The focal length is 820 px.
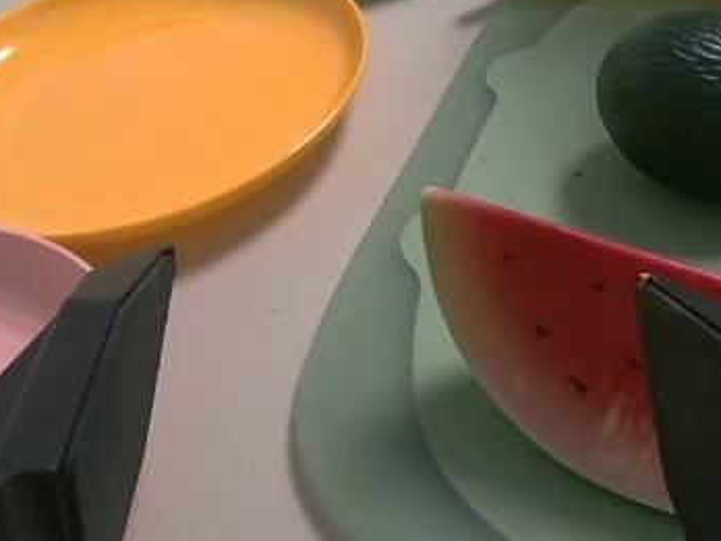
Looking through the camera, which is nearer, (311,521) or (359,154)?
(311,521)

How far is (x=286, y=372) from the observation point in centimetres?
24.2

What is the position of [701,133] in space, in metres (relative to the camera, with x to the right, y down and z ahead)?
(0.100, -0.040, 0.241)

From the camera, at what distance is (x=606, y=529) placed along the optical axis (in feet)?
0.623

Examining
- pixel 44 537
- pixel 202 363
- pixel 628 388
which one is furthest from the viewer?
pixel 202 363

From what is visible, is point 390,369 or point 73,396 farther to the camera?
point 390,369

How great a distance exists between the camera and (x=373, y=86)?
1.128 ft

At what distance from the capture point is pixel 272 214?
293mm

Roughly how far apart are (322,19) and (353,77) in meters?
0.065

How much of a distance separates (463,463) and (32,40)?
11.90 inches

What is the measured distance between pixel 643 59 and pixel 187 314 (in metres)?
0.162

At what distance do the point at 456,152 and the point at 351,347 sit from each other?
9.9cm

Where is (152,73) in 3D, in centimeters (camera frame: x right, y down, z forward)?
(-9.4, -8.9, 36.4)

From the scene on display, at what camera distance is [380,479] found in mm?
209

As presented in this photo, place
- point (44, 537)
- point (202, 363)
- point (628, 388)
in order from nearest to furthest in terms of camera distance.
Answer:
point (44, 537) < point (628, 388) < point (202, 363)

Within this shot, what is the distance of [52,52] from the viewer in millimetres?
384

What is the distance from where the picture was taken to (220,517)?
0.212 meters

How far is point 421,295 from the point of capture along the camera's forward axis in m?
0.254

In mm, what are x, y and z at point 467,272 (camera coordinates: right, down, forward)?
(23, 0, 181)

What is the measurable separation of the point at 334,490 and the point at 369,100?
0.180 meters

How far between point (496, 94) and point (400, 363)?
142mm

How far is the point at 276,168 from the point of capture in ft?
0.933
